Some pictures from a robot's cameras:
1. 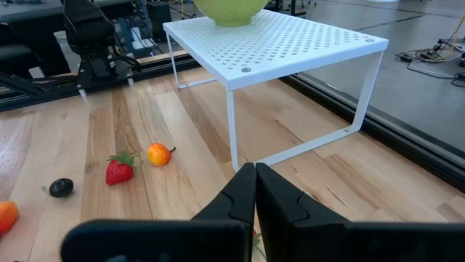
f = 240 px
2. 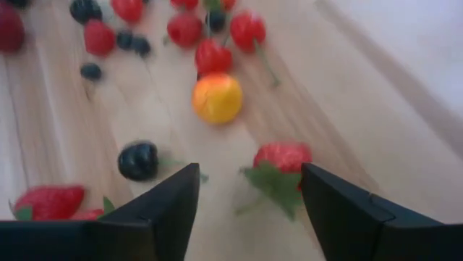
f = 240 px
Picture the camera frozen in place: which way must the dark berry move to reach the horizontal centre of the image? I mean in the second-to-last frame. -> Right
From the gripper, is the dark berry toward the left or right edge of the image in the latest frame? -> Left
